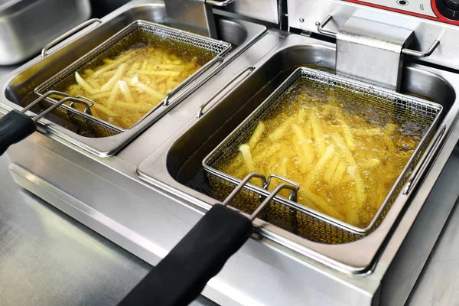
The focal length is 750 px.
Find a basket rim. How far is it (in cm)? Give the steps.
Location: (307, 209)
Edges: (204, 167), (434, 131)
Span in pixels = sqrt((434 - 204)^2 + (167 - 131)^2) = 233 px
Real span ≈ 24.1 cm
Distance from the camera = focal length * real span / span in pixels = 750 * 24.1 / 233 = 77.6 cm
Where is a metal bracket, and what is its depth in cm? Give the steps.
Location: (372, 50)
Edges: (317, 30), (431, 53)
Span in pixels = sqrt((431 - 317)^2 + (53 - 30)^2) = 116 px
Real span ≈ 14.3 cm
Distance from the camera = focal length * real span / span in pixels = 750 * 14.3 / 116 = 92.5 cm
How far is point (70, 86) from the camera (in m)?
1.07
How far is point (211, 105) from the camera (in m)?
0.92
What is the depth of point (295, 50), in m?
1.00
